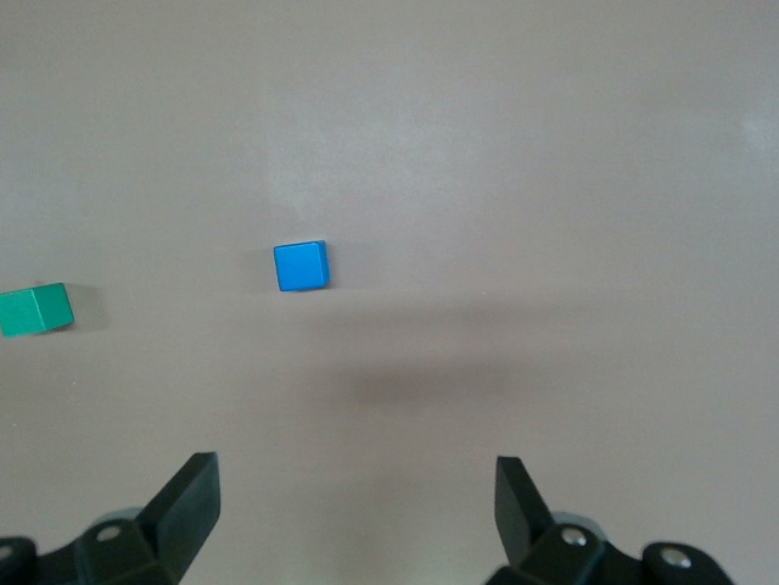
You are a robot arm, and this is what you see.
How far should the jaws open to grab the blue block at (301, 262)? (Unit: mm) About 55 millimetres, judging by the image.
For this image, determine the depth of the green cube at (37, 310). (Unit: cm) Somewhere near 52.2 centimetres.
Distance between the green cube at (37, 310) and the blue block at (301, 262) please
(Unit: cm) Approximately 30.3 centimetres.
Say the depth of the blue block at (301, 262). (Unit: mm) Approximately 512 millimetres.
